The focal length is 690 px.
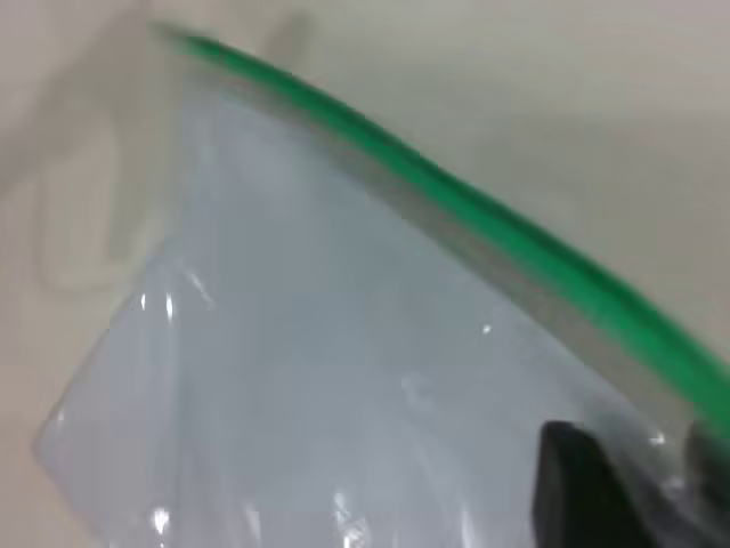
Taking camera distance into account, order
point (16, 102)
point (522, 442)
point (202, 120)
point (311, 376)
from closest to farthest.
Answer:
1. point (522, 442)
2. point (311, 376)
3. point (202, 120)
4. point (16, 102)

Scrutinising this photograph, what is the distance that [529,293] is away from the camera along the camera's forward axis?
242mm

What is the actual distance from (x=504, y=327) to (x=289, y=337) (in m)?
0.098

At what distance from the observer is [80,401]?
0.350m

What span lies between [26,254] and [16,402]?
0.089 meters

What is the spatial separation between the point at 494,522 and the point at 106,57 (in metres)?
0.360

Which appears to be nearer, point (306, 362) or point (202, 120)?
point (306, 362)

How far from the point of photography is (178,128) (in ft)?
1.243

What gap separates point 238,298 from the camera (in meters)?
0.317

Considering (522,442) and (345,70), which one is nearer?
(522,442)

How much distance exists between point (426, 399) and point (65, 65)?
0.344 metres

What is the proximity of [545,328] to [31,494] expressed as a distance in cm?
27.3

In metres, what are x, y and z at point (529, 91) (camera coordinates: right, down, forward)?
(0.067, -0.074, 0.273)

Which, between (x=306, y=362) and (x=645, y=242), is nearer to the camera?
(x=645, y=242)

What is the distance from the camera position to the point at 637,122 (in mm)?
247

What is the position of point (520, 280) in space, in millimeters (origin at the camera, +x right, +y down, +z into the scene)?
(58, 0, 249)

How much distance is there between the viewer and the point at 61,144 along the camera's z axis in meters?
0.430

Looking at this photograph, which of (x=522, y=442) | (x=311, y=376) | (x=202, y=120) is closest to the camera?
(x=522, y=442)

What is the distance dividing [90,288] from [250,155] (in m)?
0.119

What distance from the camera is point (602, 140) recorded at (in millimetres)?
251

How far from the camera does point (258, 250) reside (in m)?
0.319

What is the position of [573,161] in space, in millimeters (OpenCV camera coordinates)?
(78, -43, 254)

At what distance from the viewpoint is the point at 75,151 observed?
0.420 m
